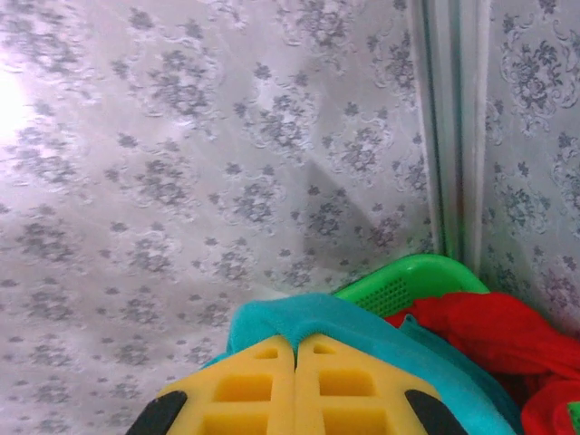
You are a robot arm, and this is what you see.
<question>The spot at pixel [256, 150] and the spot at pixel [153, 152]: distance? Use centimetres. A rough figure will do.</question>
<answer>About 8 cm.</answer>
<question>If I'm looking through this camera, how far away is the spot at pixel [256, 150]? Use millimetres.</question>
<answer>307 mm, roughly.</answer>
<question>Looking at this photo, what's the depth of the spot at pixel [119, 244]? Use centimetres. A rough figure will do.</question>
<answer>About 33 cm.</answer>
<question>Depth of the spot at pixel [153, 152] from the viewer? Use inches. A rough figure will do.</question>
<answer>About 11 in.</answer>
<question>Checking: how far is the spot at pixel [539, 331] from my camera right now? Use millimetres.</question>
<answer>The depth is 336 mm.</answer>
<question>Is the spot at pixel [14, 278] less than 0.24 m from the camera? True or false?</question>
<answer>false</answer>
